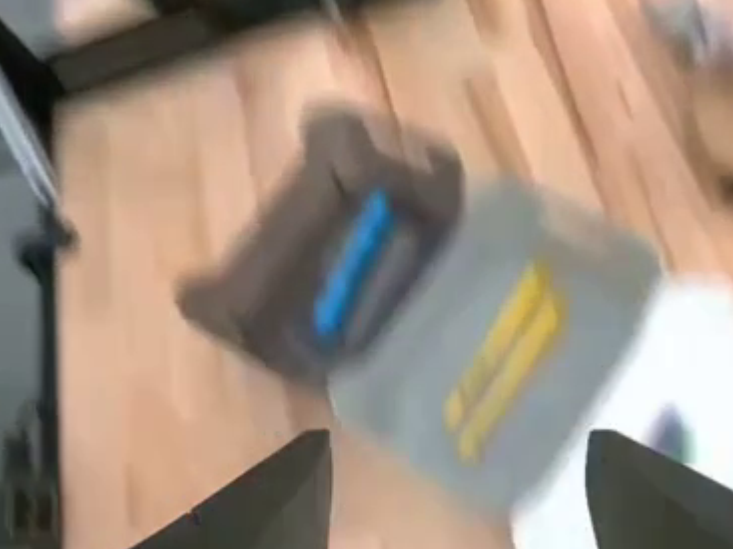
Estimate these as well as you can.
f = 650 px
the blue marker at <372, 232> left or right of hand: Left.
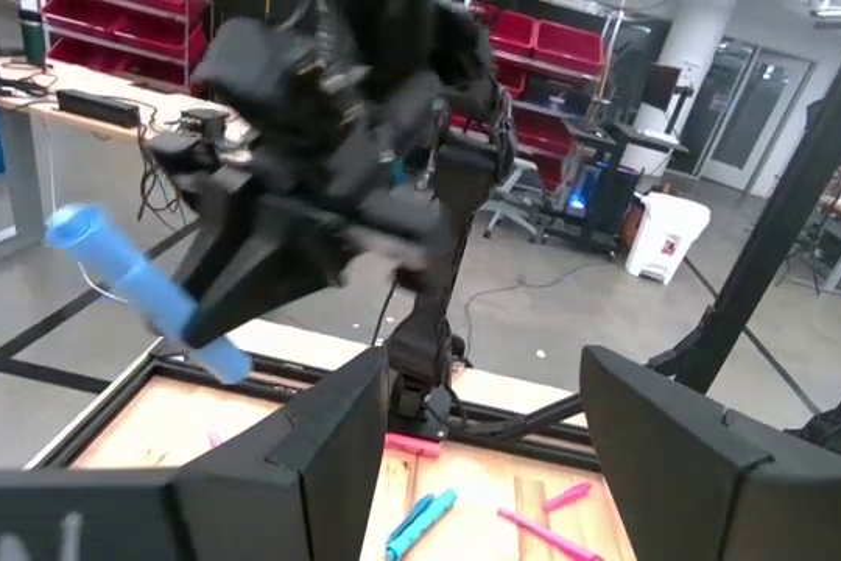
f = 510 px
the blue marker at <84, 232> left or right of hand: Left.
